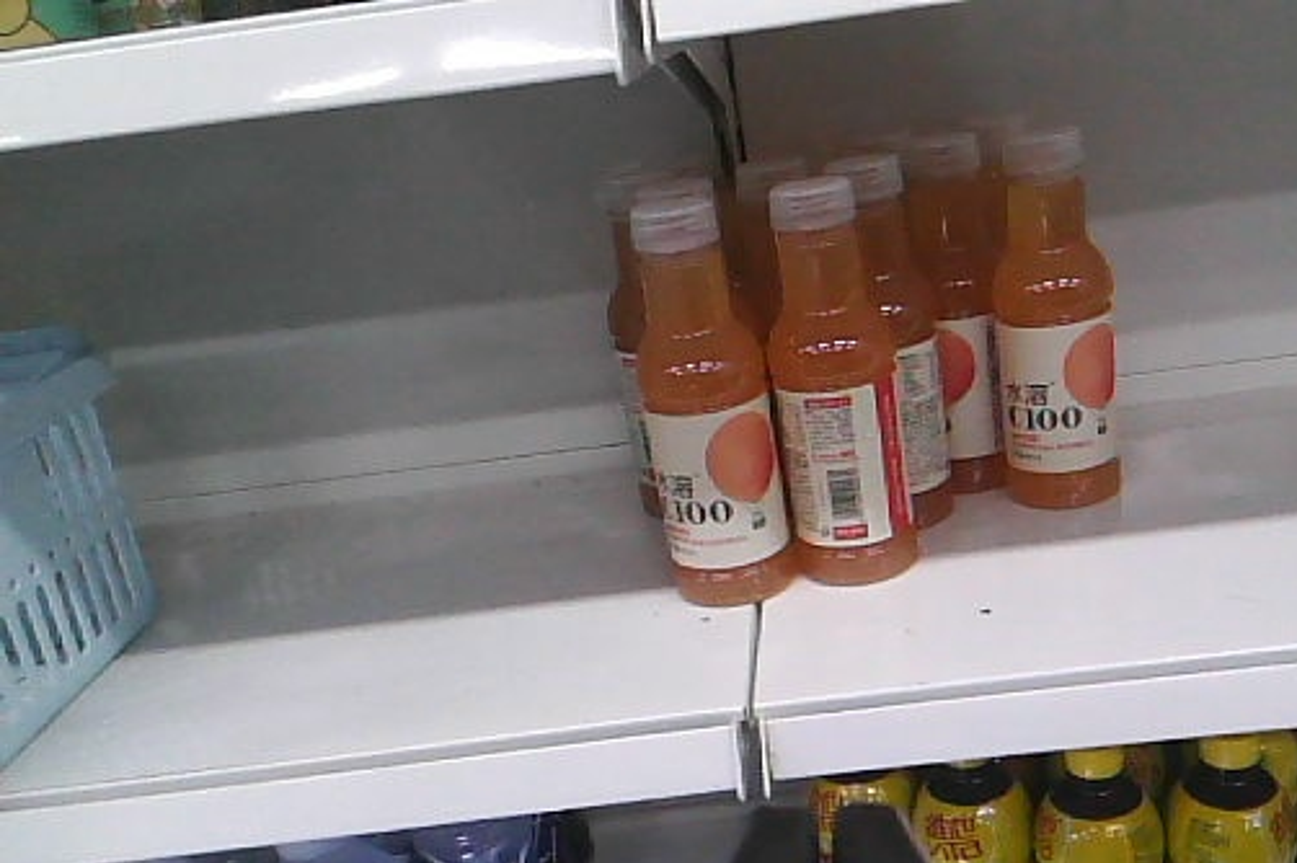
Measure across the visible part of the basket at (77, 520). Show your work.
Real size ≈ 18.3 cm
Endpoints: (77, 337), (77, 693)
Apparent size = 693 − 337 = 356 px
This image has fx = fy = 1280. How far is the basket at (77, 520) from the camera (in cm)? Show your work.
Depth = focal length × real size / apparent size = 1280 × 18.3 / 356 = 65.8 cm
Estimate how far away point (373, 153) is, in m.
0.79
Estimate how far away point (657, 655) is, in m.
0.62
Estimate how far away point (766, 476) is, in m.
0.64
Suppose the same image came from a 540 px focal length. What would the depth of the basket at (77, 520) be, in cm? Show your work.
Depth = focal length × real size / apparent size = 540 × 18.3 / 356 = 27.8 cm
